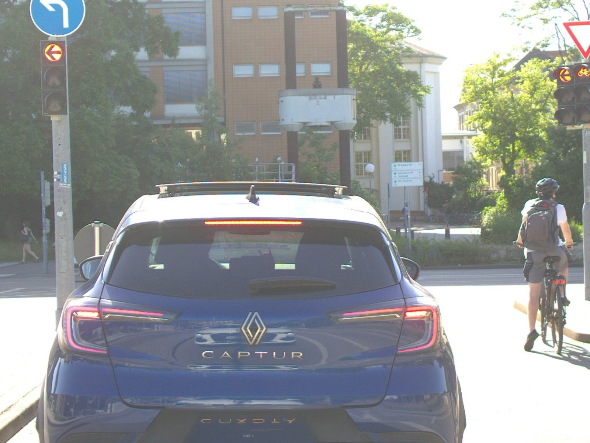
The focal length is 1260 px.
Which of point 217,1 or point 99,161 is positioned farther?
point 217,1

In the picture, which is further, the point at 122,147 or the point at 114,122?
the point at 122,147

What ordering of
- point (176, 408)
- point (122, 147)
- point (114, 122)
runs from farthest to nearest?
point (122, 147)
point (114, 122)
point (176, 408)

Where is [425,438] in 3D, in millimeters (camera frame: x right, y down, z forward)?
(509, 837, 4919)

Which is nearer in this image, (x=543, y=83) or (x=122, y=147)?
(x=122, y=147)

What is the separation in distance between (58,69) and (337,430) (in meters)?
50.6

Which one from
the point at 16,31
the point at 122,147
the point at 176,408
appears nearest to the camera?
the point at 176,408

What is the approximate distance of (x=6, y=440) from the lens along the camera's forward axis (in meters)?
7.70

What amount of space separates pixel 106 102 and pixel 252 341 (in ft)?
164

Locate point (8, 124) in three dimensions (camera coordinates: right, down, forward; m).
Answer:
(-11.70, -3.91, 51.57)

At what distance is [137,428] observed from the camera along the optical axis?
484cm

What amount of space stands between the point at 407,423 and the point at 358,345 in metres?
0.37

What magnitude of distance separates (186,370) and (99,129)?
48.6 metres

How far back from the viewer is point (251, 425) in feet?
16.1

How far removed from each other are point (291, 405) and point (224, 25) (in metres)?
75.7

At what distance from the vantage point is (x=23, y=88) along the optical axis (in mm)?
53287

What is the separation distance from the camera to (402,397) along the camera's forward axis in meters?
4.89

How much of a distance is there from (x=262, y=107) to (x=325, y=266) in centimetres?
7476

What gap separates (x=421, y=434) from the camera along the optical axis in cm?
491

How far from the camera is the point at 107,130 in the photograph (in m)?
52.7

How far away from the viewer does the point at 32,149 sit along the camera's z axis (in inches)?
2017

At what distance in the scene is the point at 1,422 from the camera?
8.12 m

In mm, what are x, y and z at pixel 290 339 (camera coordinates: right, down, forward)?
(-19, 449, 4854)
